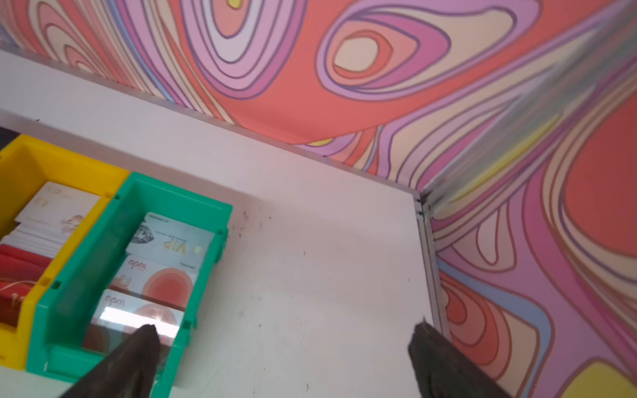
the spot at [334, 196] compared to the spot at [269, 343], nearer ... The spot at [269, 343].
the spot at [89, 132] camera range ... 14.2 in.
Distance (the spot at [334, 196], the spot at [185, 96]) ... 13.0 in.
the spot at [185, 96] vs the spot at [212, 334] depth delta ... 6.9 in.
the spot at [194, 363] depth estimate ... 10.8 in.
